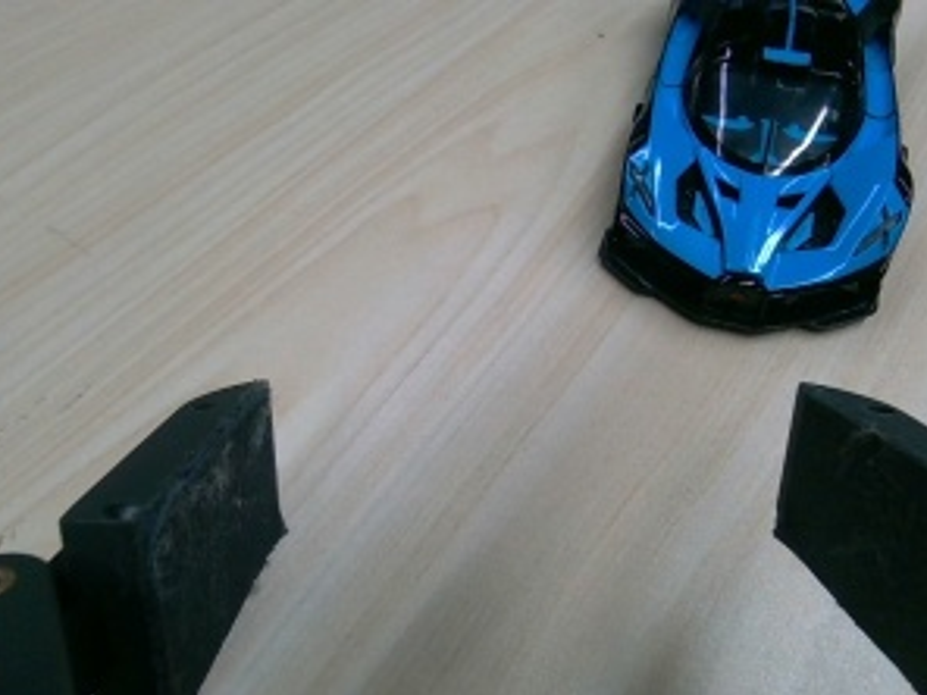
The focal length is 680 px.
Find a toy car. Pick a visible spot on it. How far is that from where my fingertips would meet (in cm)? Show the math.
Where the fingertips would meet: pixel (527, 421), depth ≈ 11.4 cm
Toy car: pixel (753, 236), depth ≈ 15.8 cm
Forward = object depth - fingertip depth = 15.8 - 11.4 = 4.4 cm
Right of the fingertips ≈ 5.6 cm
Down from the fingertips ≈ -4.0 cm
Distance = √(forward² + right² + down²) = √(4.4² + 5.6² + (-4.0)²) = 8.2 cm
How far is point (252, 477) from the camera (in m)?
0.09
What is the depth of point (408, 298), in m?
0.17
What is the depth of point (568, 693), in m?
0.12
